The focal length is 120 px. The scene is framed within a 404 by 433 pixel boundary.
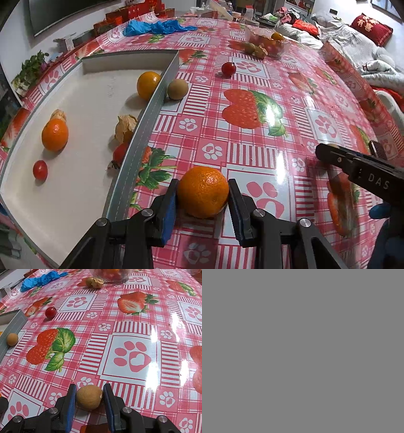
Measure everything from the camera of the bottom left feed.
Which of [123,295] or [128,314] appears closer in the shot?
[128,314]

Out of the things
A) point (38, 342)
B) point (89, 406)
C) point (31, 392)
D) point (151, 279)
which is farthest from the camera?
point (151, 279)

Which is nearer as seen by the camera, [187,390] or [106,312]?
[187,390]

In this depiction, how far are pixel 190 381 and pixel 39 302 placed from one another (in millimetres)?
380

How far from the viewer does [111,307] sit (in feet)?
0.703

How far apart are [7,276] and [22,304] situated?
1955mm

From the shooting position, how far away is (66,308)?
0.793 feet

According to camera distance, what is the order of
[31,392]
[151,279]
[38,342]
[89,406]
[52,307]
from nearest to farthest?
[89,406] < [31,392] < [38,342] < [52,307] < [151,279]

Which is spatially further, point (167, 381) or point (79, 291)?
point (79, 291)

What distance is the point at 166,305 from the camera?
20.0cm

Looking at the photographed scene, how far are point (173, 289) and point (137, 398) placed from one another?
0.911 feet

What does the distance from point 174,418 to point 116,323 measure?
157mm

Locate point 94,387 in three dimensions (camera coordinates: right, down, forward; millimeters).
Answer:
(-6, 35, 112)

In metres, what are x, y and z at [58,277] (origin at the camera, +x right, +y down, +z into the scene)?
(-0.163, -0.308, 0.406)

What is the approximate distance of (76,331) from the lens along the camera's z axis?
19.1cm

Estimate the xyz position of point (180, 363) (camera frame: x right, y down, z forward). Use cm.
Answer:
(10.3, 1.5, 13.1)

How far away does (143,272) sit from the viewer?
0.312 meters

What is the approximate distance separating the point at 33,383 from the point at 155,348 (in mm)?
175

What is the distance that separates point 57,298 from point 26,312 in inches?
4.03

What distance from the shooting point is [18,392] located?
0.142m

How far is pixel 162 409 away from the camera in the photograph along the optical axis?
10.6 cm

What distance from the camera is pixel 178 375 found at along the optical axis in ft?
0.404

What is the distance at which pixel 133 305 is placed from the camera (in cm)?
21.0
